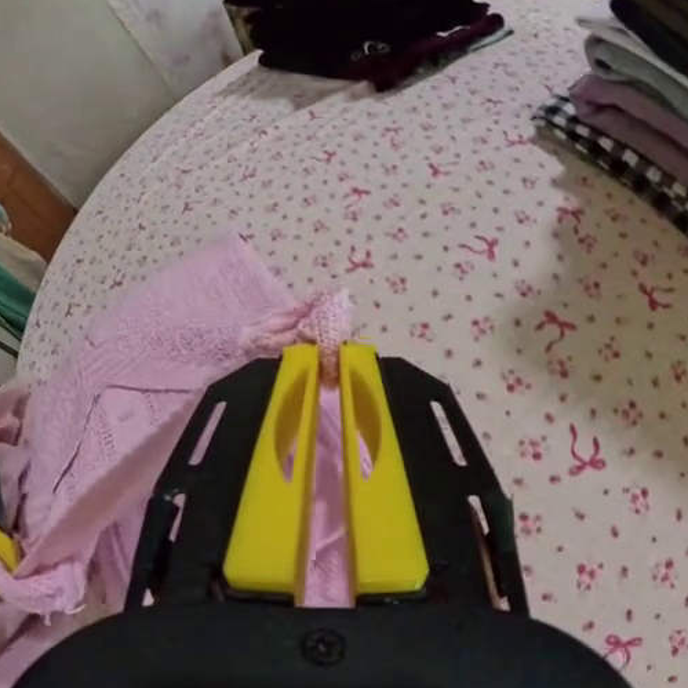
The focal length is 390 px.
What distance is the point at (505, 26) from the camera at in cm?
52.9 cm

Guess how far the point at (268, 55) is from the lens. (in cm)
63.1 cm

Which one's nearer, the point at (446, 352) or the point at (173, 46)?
the point at (446, 352)

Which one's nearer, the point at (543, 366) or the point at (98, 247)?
the point at (543, 366)

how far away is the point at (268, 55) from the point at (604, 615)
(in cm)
91.8 cm

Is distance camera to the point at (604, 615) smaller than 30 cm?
yes

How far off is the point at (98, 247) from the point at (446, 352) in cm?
56.1 cm

